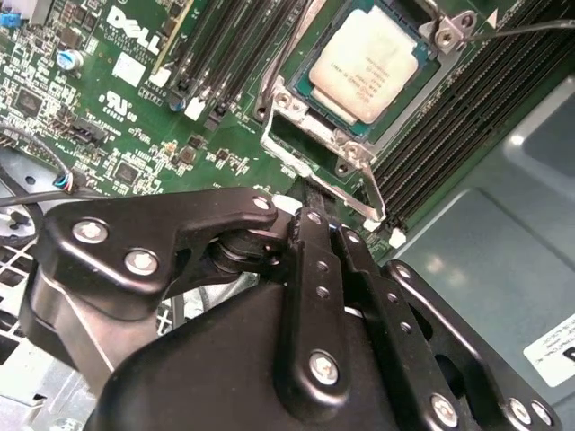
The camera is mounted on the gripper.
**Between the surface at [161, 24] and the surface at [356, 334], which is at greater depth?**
the surface at [161, 24]

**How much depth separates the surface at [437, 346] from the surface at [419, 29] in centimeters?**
7.2 cm

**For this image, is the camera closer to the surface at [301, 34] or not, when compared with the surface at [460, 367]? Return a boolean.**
false

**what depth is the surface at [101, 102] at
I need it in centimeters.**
18.8 cm

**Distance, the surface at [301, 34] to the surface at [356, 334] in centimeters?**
14.7 cm

